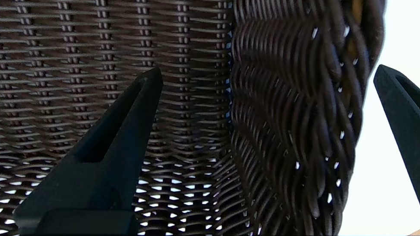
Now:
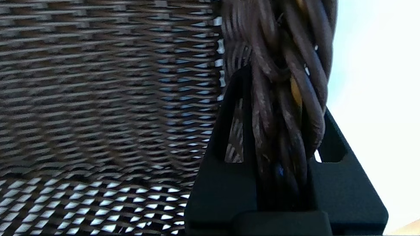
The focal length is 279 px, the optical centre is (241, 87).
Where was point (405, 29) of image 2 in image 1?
[398, 33]
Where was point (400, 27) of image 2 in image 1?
[393, 30]
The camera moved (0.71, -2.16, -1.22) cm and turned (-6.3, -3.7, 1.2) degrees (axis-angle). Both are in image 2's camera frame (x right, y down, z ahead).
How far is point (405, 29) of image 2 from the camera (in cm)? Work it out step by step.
Same point in image 1: (398, 33)
Lens distortion: small
Without the rotation = (398, 33) rotated by (6.3, 3.7, -1.2) degrees = (426, -6)
Shift in y = -6 − 29 = -35 px
Pixels from centre = -6 − 87 = -93 px
Depth = (focal length × move down − pixels from centre × move ahead) / shift = (279 × (-2.16) − (-93) × (-1.22)) / (-35) = (-602.64 − 113.46) / (-35) = -716.1 / (-35) = 20.5 cm
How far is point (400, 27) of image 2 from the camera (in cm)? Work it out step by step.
Same point in image 1: (393, 30)
Lens distortion: small
Without the rotation = (393, 30) rotated by (6.3, 3.7, -1.2) degrees = (421, -9)
Shift in y = -9 − 27 = -36 px
Pixels from centre = -9 − 87 = -96 px
Depth = (focal length × move down − pixels from centre × move ahead) / shift = (279 × (-2.16) − (-96) × (-1.22)) / (-36) = (-602.64 − 117.12) / (-36) = -719.76 / (-36) = 20.0 cm
